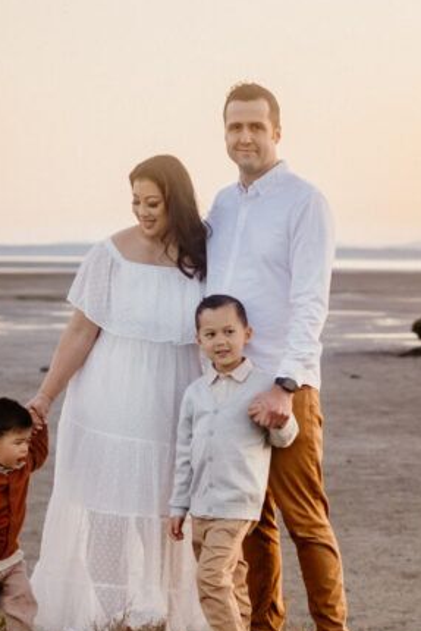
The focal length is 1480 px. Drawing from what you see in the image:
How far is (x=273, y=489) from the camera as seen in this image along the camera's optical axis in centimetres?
596

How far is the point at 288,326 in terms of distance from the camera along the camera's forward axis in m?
5.87

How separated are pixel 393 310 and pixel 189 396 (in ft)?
135

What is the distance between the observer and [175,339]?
6.12 metres

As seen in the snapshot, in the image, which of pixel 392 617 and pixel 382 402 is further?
pixel 382 402

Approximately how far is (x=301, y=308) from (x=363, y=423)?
996cm

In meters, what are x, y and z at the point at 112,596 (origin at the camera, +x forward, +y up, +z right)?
(6.07, -1.16, -0.41)

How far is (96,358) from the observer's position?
6.22m

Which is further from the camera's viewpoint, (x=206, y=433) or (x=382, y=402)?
(x=382, y=402)

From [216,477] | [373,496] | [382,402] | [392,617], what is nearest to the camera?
[216,477]

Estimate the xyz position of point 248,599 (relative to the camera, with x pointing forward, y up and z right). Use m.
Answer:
(6.12, -1.19, 0.16)

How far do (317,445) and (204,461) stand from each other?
518 millimetres

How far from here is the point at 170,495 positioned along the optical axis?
6072mm

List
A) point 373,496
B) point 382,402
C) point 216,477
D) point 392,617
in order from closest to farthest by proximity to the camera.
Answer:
point 216,477 < point 392,617 < point 373,496 < point 382,402

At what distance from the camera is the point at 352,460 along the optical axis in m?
12.8

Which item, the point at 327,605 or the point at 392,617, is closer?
the point at 327,605

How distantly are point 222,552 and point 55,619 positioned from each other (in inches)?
36.2

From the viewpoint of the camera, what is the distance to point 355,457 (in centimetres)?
1297

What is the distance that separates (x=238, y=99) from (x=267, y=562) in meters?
1.92

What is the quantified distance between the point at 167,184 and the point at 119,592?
1688 mm

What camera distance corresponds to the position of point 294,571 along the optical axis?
8.60 m

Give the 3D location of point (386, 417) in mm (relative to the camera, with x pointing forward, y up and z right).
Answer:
(16060, -1112, 1922)

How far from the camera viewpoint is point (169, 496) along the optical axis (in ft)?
20.3
